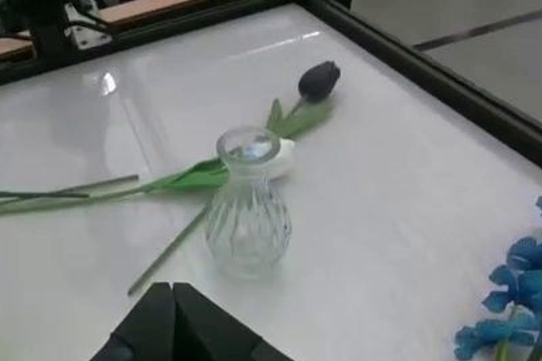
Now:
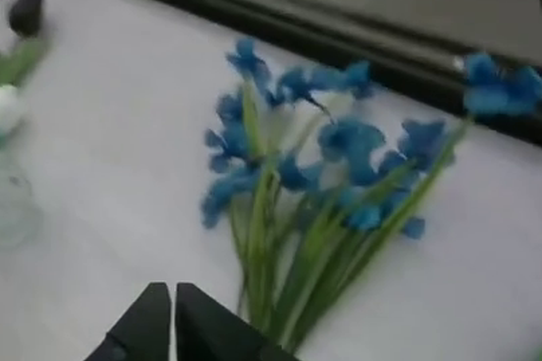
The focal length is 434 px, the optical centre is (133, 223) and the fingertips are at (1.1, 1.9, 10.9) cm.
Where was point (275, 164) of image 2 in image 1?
out of view
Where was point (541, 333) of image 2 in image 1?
out of view
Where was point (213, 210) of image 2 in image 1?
[473, 346]
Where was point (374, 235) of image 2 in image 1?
out of view
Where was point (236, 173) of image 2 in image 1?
[522, 324]
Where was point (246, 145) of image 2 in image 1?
out of view
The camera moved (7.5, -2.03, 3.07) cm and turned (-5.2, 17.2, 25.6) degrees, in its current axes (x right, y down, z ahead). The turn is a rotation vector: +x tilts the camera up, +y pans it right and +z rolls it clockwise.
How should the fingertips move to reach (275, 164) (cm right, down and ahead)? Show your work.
Same point in image 1: out of view, so can't triangulate
Depth by eye ≈ 25.4 cm
Right of the camera = (x - centre x) * depth / focal length = (275 - 133) * 25.4 / 434 = 8.3 cm
Down from the camera = (y - centre y) * depth / focal length = (164 - 223) * 25.4 / 434 = -3.5 cm
Offset = (right, down, depth) - fingertips = (8.3, -3.5, 25.4) - (1.1, 1.9, 10.9) = (7.2, -5.4, 14.5) cm
Between the fingers? no
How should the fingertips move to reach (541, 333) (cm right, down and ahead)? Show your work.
Same point in image 1: out of view, so can't triangulate
Depth by eye ≈ 20.5 cm
Right of the camera ≈ 19.5 cm
Down from the camera ≈ 5.3 cm
Offset = (right, down, depth) - fingertips = (19.5, 5.3, 20.5) - (1.1, 1.9, 10.9) = (18.4, 3.4, 9.6) cm
Between the fingers? no
